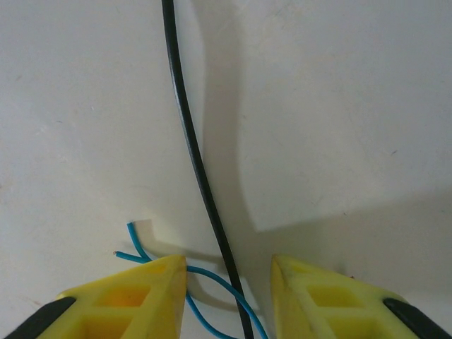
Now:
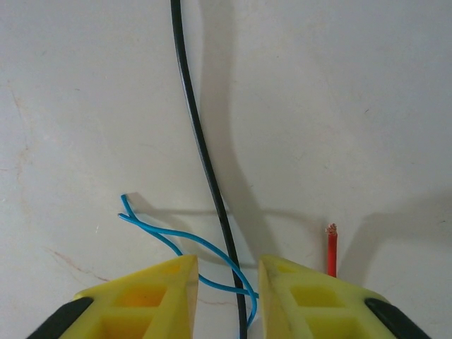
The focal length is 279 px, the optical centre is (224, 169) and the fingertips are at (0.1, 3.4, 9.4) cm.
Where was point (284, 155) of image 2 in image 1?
[298, 199]
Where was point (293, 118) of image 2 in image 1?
[310, 158]
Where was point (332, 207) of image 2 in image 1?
[350, 257]
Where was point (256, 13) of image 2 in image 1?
[271, 38]
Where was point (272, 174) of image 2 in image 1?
[285, 220]
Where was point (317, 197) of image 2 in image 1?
[333, 245]
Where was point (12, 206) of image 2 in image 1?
out of view
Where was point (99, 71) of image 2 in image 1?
[85, 102]
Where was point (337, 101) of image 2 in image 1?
[361, 141]
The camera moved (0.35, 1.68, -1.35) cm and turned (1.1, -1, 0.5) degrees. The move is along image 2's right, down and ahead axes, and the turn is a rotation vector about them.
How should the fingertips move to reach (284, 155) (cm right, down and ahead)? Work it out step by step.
Match in image 1: (298, 199)
Lens distortion: small
With the camera's turn undone = (298, 199) rotated by (-1.1, 1, -0.5) degrees = (304, 204)
Disparity in y = 204 − 155 = 49 px
Pixels from centre = 204 − 169 = 35 px
Depth = (focal length × move down − pixels from centre × move ahead) / disparity = (279 × 1.68 − 35 × (-1.35)) / 49 = (468.72 − (-47.25)) / 49 = 515.97 / 49 = 10.5 cm
Right of the camera = (x − centre x) × depth / focal length = (284 − 224) × 10.5 / 279 = 2.3 cm
Down from the camera = (y − centre y) × depth / focal length = (155 − 169) × 10.5 / 279 = -0.5 cm
Offset = (right, down, depth) − fingertips = (2.3, -0.5, 10.5) − (0.1, 3.4, 9.4) = (2.2, -3.9, 1.1) cm
If I closed now, would that point be between the fingertips? no
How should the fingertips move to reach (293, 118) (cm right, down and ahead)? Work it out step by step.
Match in image 1: (310, 158)
Lens distortion: small
With the camera's turn undone = (310, 158) rotated by (-1.1, 1, -0.5) degrees = (315, 163)
Disparity in y = 163 − 118 = 45 px
Pixels from centre = 163 − 169 = -6 px
Depth = (focal length × move down − pixels from centre × move ahead) / disparity = (279 × 1.68 − (-6) × (-1.35)) / 45 = (468.72 − 8.1) / 45 = 460.62 / 45 = 10.2 cm
Right of the camera = (x − centre x) × depth / focal length = (293 − 224) × 10.2 / 279 = 2.5 cm
Down from the camera = (y − centre y) × depth / focal length = (118 − 169) × 10.2 / 279 = -1.9 cm
Offset = (right, down, depth) − fingertips = (2.5, -1.9, 10.2) − (0.1, 3.4, 9.4) = (2.4, -5.3, 0.8) cm
If I closed now, would that point be between the fingertips? no
